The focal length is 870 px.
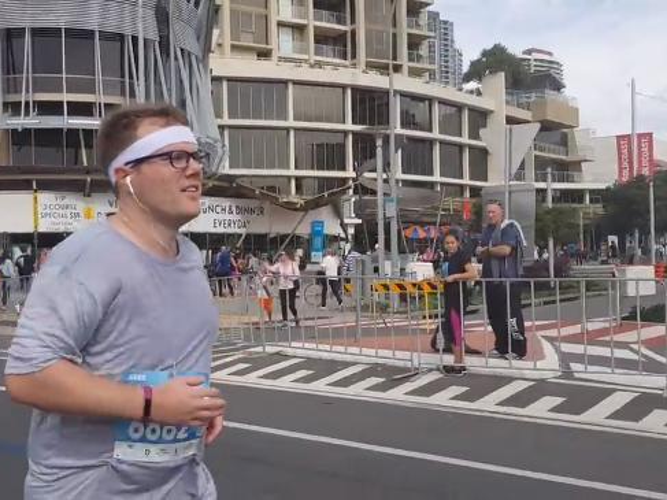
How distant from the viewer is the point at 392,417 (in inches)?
334

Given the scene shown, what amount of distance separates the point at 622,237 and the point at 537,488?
73157 millimetres

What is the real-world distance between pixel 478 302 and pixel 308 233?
3259 centimetres

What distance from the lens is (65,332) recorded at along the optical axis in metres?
2.14

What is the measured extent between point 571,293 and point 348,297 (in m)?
3.70

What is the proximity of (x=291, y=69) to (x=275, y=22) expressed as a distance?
902 cm

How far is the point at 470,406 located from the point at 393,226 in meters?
15.5

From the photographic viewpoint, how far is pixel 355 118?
6798cm

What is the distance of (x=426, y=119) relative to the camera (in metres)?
72.4

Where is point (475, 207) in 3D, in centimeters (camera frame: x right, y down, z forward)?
(1054, -315, 6468)

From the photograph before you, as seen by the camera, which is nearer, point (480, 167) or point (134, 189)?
point (134, 189)

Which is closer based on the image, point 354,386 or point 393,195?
point 354,386

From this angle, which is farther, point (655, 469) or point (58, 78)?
point (58, 78)

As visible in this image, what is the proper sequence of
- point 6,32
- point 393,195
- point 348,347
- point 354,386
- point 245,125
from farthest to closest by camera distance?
point 245,125, point 6,32, point 393,195, point 348,347, point 354,386

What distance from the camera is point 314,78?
215 feet

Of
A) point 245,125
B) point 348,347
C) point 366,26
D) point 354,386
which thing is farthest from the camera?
point 366,26

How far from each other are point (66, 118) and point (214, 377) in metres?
28.5

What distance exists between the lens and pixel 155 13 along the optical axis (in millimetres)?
39976

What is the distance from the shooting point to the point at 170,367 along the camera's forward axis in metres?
2.32

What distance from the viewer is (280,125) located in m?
64.6

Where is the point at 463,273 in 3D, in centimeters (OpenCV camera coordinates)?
(163, 29, 1094)

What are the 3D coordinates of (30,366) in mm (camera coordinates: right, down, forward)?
(-747, 288, 2117)

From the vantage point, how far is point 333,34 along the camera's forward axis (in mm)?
77426
